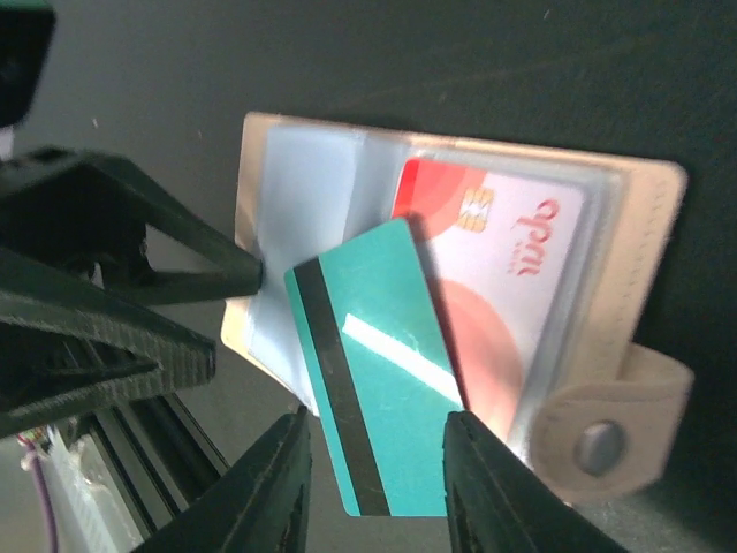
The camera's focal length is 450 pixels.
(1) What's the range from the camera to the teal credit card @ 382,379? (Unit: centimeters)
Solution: 13.9
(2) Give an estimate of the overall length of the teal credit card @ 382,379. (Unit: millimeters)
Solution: 85
